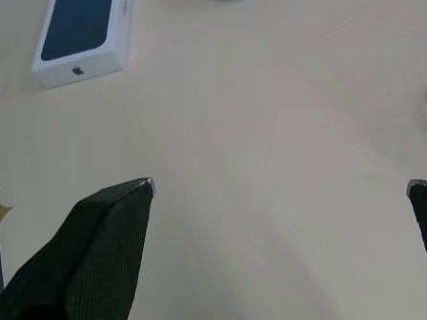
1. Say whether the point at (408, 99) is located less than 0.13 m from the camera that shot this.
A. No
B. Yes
A
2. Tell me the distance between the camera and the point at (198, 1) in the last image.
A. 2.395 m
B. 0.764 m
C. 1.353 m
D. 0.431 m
D
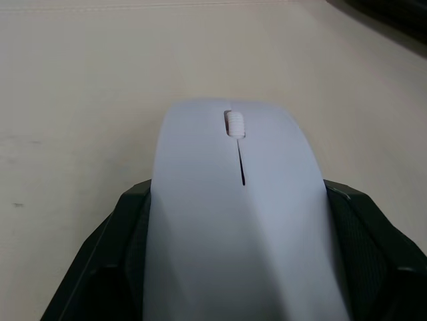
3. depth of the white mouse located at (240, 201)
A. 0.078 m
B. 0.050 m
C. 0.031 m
A
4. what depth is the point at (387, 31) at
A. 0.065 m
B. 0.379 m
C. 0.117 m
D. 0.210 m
D
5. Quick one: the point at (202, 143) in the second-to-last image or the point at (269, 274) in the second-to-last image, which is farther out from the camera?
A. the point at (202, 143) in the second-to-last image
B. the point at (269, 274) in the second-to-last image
A
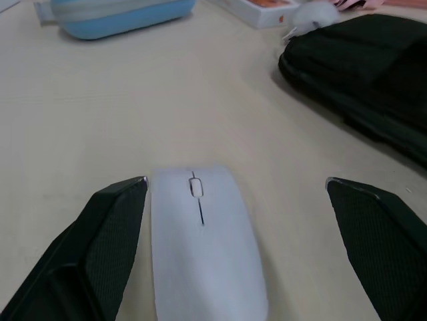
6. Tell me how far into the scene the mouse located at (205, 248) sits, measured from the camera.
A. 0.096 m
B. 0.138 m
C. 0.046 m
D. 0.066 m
B
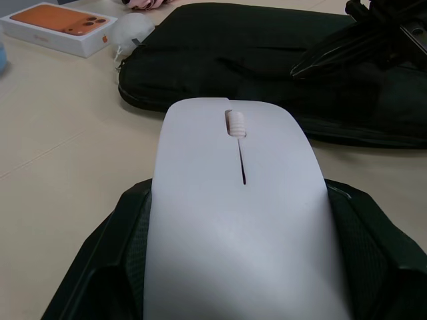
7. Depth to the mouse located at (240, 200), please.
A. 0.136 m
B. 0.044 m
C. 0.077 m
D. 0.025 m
C
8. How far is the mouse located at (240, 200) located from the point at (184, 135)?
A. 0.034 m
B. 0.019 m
A
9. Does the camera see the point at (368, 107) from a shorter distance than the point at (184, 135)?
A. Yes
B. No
B
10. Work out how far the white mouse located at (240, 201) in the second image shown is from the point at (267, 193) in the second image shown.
0.009 m
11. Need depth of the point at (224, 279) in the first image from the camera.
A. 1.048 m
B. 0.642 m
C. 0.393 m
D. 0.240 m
D
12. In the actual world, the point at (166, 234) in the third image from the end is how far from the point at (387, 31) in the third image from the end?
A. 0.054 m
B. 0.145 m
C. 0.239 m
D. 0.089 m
C
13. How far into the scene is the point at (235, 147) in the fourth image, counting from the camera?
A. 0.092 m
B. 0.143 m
A
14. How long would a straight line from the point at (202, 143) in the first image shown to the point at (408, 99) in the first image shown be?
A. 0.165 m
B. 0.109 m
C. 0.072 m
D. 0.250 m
A
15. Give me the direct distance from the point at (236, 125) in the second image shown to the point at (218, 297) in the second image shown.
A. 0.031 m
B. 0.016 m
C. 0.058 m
C
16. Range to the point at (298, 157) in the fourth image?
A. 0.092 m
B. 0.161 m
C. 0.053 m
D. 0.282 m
A
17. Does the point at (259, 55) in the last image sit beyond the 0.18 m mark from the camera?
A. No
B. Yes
B
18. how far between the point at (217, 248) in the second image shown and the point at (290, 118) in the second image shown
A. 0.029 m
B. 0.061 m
B
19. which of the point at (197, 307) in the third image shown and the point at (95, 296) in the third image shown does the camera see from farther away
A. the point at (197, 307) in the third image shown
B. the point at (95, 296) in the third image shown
A
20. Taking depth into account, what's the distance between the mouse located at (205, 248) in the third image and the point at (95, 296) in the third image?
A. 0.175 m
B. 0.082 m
B
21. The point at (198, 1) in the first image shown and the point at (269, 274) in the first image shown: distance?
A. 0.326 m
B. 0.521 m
A
